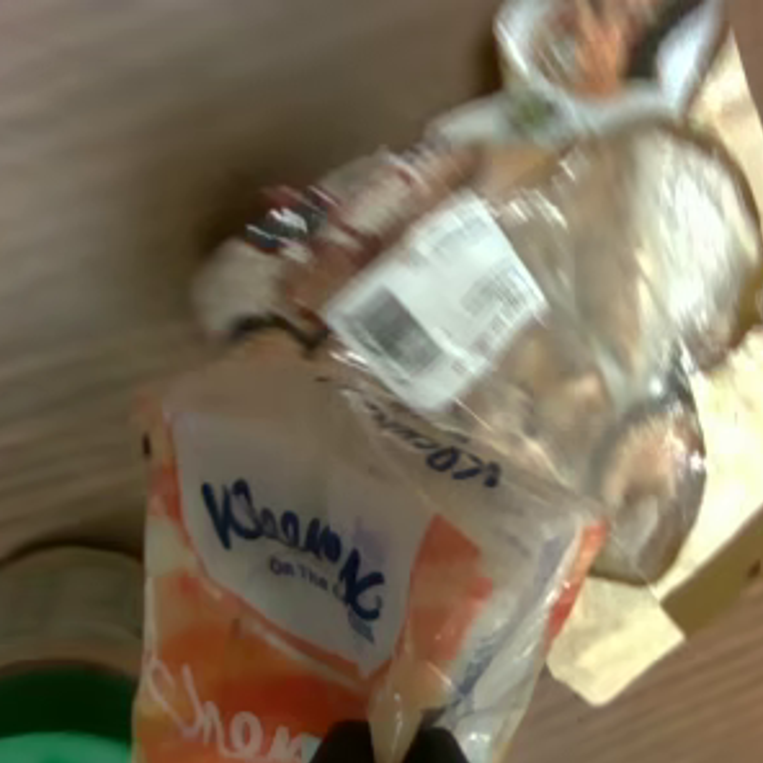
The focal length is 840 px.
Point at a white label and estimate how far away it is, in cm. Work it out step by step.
Position in the image: (429, 313)
Edge pixels: (368, 370), (510, 246)
Size in the image = √((510 − 368)² + (370 − 246)²) = 189 px
Actual size ≈ 4.7 cm
Distance from the camera = focal length × actual size / size in the image = 840 × 4.7 / 189 = 20.9 cm
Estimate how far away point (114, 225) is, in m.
0.216
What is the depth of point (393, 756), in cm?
8.5
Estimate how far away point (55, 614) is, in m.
0.211
